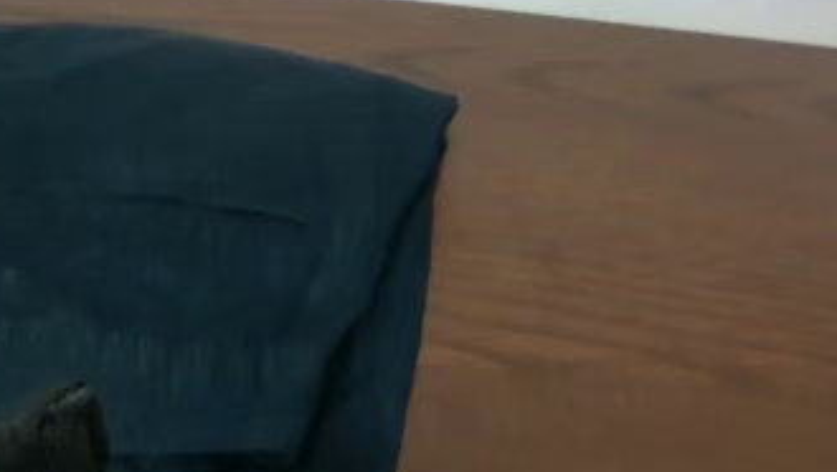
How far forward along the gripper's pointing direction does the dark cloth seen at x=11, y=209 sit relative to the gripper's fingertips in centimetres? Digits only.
18.1

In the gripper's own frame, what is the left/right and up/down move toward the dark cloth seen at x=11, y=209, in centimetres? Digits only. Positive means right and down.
(-17.5, 8.1)

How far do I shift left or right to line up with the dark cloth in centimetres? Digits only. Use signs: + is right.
-17.5

